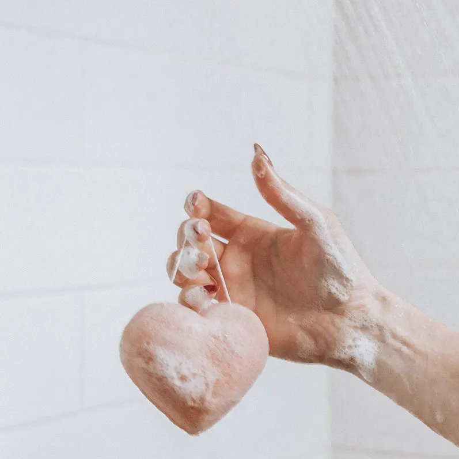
<question>Give me the range from the camera to the heart-shaped sponge near (194, 360).
Options: 247 mm | 134 mm | 836 mm | 455 mm</question>
<answer>836 mm</answer>
<question>Give me the range from the camera to the point at (260, 227).
Options: 977 mm | 3323 mm | 1802 mm | 6128 mm</question>
<answer>977 mm</answer>
<question>Give me the range from the camera to the point at (170, 354).
Options: 1631 mm | 831 mm | 216 mm | 423 mm</question>
<answer>831 mm</answer>
<question>Give me the range from the camera to the point at (176, 25).
Options: 3414 mm | 1235 mm | 2053 mm</question>
<answer>1235 mm</answer>
<question>Give me the range from the camera to the point at (33, 456).
Options: 152 mm | 572 mm | 1112 mm | 295 mm</question>
<answer>1112 mm</answer>
